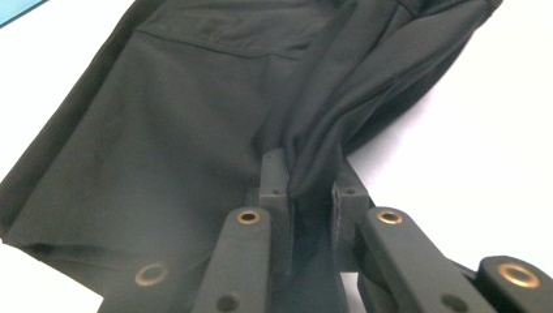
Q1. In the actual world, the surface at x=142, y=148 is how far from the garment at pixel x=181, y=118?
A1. ~3 centimetres.

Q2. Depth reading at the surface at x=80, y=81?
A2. ~19 centimetres.

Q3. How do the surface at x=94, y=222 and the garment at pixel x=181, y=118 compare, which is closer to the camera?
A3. The surface at x=94, y=222.

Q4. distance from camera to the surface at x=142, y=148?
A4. ~17 centimetres.

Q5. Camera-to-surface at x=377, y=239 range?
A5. ~6 centimetres.

